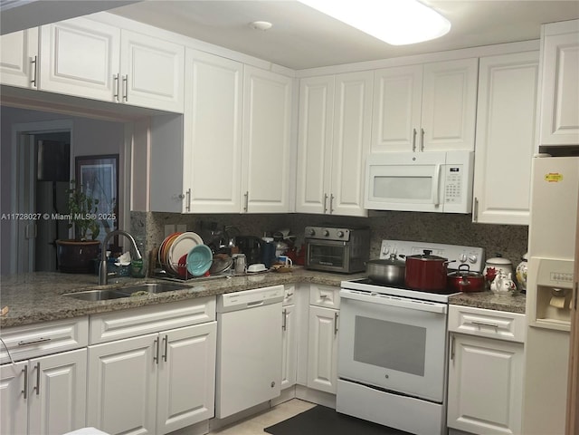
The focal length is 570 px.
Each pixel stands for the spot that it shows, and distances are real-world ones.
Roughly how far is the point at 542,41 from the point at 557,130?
486 millimetres

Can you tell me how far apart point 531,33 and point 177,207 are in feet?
7.50

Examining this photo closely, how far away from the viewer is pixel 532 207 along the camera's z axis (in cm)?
286

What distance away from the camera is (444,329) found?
10.7 feet

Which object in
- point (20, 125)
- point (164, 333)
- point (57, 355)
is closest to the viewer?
point (57, 355)

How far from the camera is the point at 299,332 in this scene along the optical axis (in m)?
3.97

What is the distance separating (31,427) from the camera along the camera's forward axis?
2461 millimetres

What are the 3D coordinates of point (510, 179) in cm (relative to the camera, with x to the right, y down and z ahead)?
(131, -22, 338)

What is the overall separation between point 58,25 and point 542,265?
2.64 metres

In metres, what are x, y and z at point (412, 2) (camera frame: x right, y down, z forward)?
(0.55, -0.96, 2.55)

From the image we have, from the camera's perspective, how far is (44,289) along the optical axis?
9.78ft

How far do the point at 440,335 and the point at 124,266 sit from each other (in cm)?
193

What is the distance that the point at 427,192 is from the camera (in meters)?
3.65

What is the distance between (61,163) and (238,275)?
1.37m

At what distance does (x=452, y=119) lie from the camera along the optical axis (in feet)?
11.8

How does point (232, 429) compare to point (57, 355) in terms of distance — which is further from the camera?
point (232, 429)

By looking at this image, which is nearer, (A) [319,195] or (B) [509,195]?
(B) [509,195]

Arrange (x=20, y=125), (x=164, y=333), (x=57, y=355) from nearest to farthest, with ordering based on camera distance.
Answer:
(x=57, y=355), (x=164, y=333), (x=20, y=125)

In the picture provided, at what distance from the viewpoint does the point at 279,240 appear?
177 inches

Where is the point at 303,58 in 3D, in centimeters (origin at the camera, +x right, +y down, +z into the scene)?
(10, -109, 393)

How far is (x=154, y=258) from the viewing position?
11.9 ft

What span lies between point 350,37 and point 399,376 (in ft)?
6.69

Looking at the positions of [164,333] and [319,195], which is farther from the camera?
[319,195]
